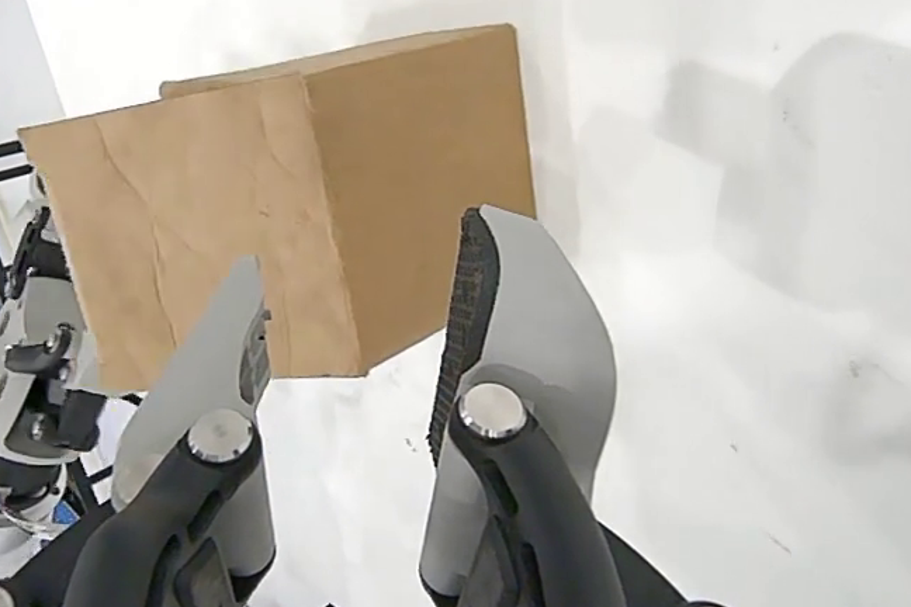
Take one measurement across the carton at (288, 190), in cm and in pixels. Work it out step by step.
True size ≈ 7.9 cm
Opposite edges: (265, 68), (324, 377)
Size in pixels = sqrt((324 - 265)^2 + (377 - 68)^2) = 315 px
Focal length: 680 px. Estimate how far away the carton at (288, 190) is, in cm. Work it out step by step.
Depth = focal length * true size / size in pixels = 680 * 7.9 / 315 = 17.1 cm
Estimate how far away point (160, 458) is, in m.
0.09
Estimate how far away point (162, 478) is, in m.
0.08
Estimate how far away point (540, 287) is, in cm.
10.3
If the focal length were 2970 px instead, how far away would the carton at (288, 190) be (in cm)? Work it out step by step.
Depth = focal length * true size / size in pixels = 2970 * 7.9 / 315 = 74.5 cm
